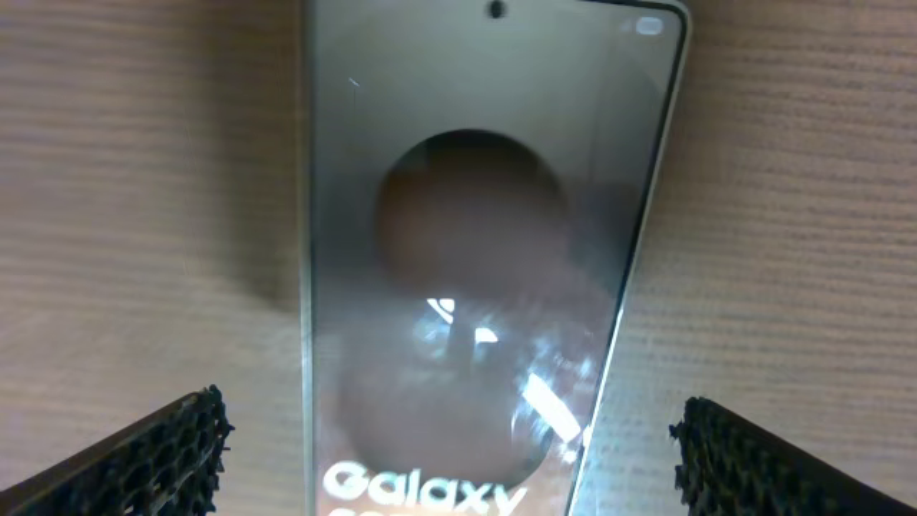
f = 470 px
finger-to-phone at (x=473, y=244) gap	3.9 cm
